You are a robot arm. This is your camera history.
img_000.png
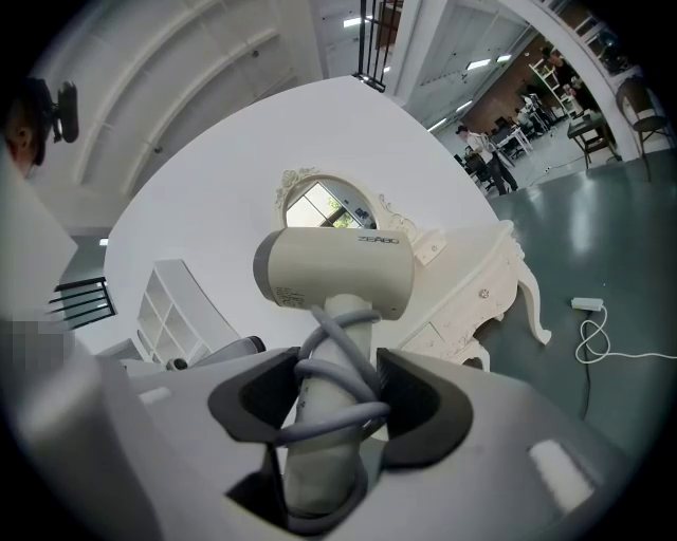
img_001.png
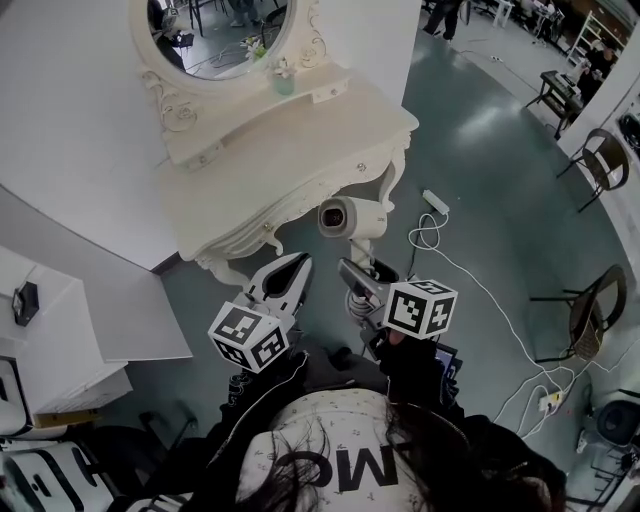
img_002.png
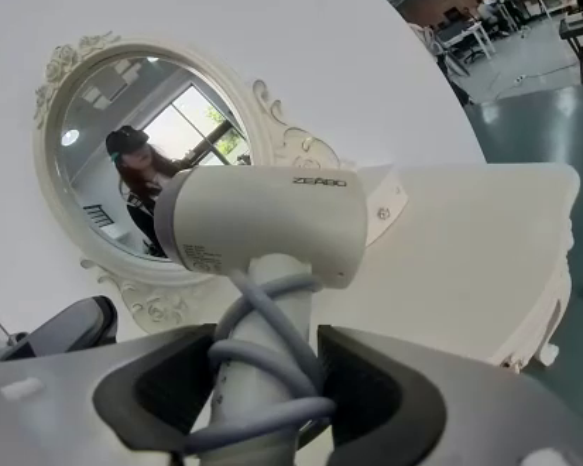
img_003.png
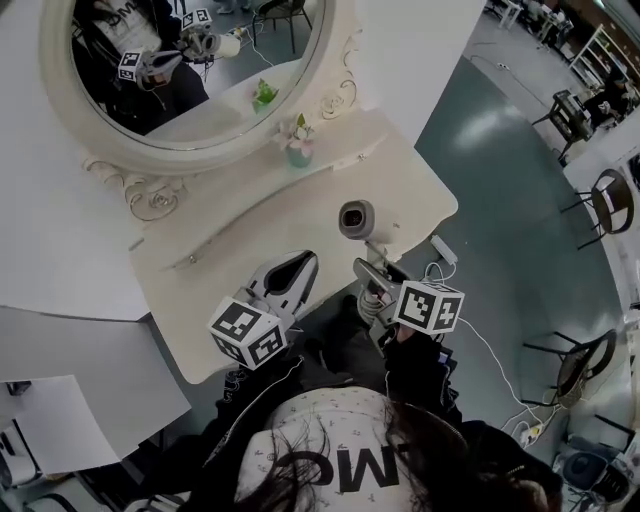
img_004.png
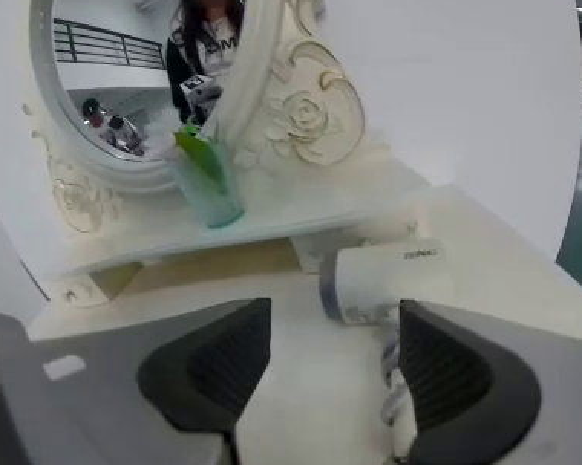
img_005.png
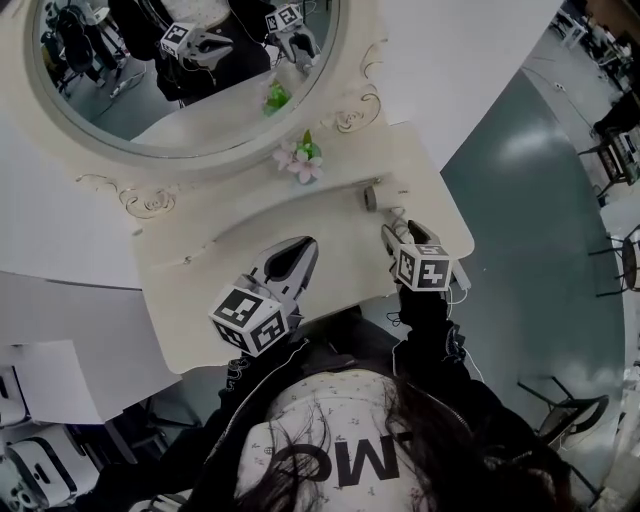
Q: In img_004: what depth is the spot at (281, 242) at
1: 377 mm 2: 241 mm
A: 1: 377 mm
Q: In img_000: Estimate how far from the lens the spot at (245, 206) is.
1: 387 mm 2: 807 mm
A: 2: 807 mm
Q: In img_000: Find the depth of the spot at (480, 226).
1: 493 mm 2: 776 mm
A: 2: 776 mm
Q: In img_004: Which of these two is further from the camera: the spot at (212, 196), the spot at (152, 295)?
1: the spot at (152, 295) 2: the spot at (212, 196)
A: 1: the spot at (152, 295)
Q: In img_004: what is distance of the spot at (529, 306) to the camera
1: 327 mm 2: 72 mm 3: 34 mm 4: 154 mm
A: 4: 154 mm
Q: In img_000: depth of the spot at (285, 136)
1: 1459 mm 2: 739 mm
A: 2: 739 mm
